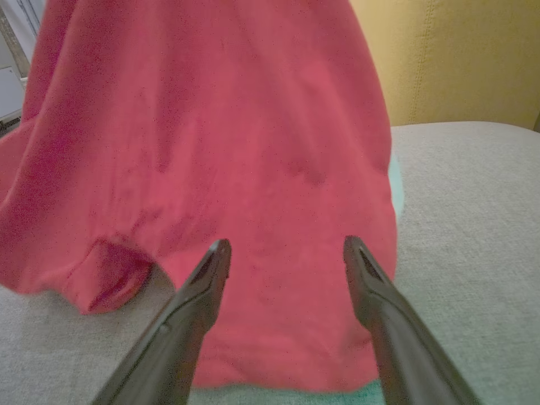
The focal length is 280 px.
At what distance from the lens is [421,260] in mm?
187

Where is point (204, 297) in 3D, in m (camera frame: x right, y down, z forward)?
(-0.020, 0.028, 0.082)

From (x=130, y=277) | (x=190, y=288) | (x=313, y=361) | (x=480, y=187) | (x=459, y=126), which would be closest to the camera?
(x=190, y=288)

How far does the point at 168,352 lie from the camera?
0.211 feet

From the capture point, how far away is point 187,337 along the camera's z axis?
7.0 centimetres

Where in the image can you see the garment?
(203, 140)

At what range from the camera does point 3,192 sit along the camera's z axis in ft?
0.59

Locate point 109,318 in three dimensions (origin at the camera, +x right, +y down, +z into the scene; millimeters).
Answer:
(-107, 77, 182)

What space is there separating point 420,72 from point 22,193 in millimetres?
596

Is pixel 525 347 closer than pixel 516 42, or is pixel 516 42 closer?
pixel 525 347

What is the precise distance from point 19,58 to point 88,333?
12.190 feet

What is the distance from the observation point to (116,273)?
0.18m

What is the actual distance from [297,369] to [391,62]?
62.0 centimetres

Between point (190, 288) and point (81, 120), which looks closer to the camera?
point (190, 288)

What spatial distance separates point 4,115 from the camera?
7.577 ft

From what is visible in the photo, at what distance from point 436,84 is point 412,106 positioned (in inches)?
2.16

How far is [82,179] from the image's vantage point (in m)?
0.18

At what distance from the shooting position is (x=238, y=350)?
137 mm
